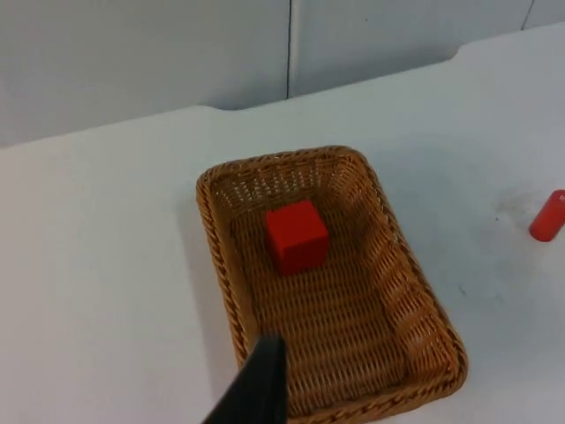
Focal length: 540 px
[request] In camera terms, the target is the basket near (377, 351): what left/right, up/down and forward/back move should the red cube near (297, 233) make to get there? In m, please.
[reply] right by 0.074 meters, down by 0.108 meters, back by 0.013 meters
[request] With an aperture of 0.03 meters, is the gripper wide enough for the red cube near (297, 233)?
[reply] no
